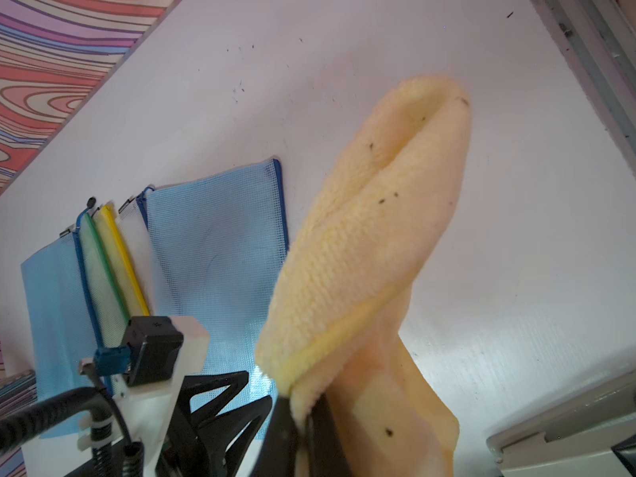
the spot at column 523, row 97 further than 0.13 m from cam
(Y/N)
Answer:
Y.
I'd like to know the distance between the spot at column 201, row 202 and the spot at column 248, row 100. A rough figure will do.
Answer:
0.15 m.
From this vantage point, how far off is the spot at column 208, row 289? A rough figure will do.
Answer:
0.39 m.
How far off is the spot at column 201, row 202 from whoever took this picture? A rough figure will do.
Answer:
0.39 m.
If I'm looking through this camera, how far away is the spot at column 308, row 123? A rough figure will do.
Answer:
0.34 m.
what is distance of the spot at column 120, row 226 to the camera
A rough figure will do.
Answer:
0.45 m.
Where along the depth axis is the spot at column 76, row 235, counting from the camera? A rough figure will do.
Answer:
0.48 m.
